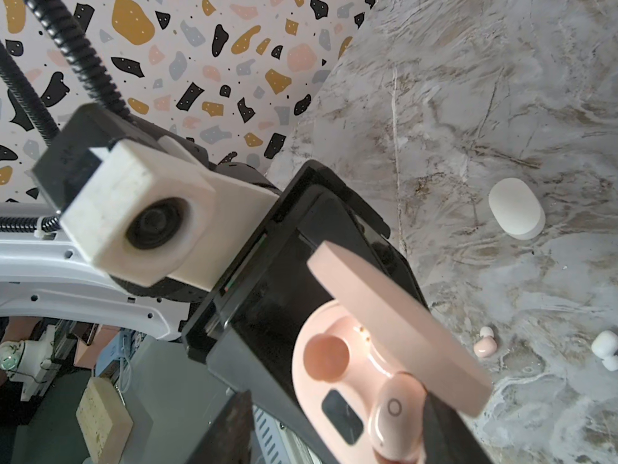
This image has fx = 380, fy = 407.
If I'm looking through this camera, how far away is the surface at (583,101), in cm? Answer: 35.1cm
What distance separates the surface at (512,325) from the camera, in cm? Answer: 34.7cm
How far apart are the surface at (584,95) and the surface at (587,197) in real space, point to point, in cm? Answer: 10.6cm
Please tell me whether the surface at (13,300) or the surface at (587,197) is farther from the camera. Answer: the surface at (13,300)
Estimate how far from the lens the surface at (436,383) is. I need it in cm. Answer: 8.8cm
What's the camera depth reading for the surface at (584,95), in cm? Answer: 35.2cm
